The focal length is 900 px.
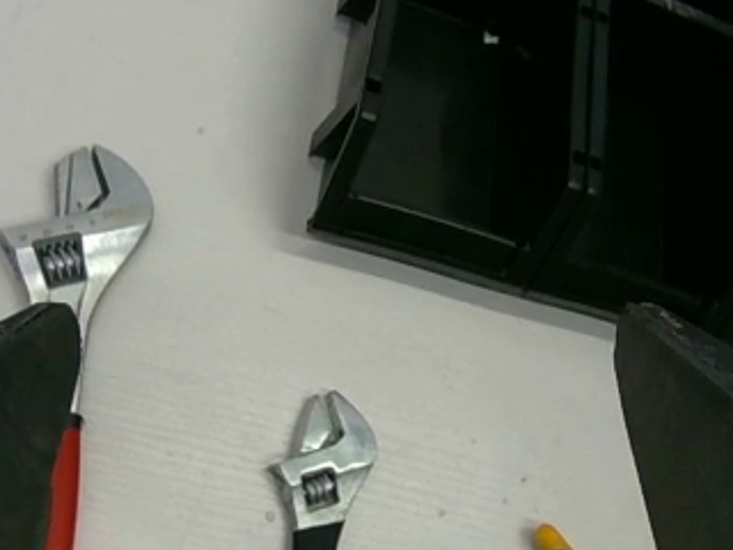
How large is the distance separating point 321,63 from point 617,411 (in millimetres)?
252

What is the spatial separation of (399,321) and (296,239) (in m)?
0.07

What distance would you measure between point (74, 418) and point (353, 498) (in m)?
0.13

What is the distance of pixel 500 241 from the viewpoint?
446 mm

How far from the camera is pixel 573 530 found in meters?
0.46

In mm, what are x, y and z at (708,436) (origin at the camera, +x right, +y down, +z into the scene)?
(41, 19, 108)

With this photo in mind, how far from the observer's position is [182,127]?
1.452 feet

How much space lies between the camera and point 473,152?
503 millimetres

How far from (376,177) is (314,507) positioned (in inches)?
6.76

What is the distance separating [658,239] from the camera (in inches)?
21.31

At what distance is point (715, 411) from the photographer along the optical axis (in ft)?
0.35

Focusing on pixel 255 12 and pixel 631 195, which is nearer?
pixel 255 12

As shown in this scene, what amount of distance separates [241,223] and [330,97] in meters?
0.09

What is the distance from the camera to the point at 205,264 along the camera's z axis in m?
0.43

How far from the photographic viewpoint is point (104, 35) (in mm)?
441

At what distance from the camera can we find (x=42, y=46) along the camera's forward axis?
0.43 metres

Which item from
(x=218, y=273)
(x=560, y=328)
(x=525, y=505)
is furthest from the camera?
(x=560, y=328)

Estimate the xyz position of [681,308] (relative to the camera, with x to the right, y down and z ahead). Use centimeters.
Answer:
(17.3, 1.8, 48.8)

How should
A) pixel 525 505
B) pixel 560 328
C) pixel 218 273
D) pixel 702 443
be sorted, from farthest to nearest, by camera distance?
pixel 560 328, pixel 525 505, pixel 218 273, pixel 702 443

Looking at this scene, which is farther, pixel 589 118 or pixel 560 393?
pixel 560 393

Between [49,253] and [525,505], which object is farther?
[525,505]

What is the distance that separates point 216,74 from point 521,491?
264 millimetres

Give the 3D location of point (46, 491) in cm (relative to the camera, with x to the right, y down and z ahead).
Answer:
(-4.9, 3.3, 13.9)
